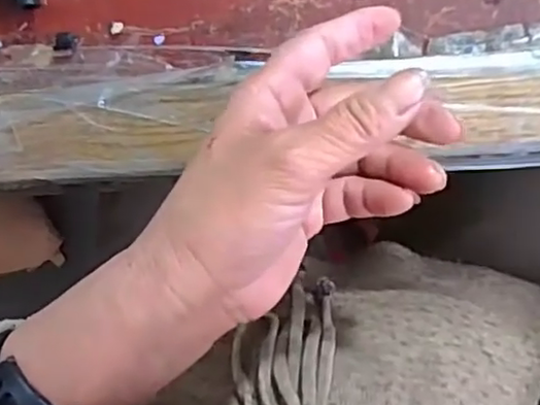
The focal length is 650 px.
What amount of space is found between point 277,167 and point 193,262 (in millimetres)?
40

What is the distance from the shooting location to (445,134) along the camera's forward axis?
236 millimetres

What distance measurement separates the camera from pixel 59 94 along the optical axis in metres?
0.287

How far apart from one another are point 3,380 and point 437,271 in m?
0.241

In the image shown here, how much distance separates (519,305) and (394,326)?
0.289 ft

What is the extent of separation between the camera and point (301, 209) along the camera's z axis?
206mm

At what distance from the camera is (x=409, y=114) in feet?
0.688

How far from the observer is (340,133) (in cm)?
20.4

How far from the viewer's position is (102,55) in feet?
0.984

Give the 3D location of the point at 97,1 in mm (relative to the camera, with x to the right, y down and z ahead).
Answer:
(-83, -96, 300)

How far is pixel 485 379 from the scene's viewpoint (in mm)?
281

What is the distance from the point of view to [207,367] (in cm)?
29.8

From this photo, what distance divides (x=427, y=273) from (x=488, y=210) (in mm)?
79

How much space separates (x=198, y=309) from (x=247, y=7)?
0.503 ft

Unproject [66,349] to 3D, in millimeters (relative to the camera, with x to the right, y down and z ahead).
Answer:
(-70, 50, 212)

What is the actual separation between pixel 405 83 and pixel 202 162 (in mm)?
68

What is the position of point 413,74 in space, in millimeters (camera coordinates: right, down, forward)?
(44, -40, 212)

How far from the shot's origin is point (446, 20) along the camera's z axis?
298mm
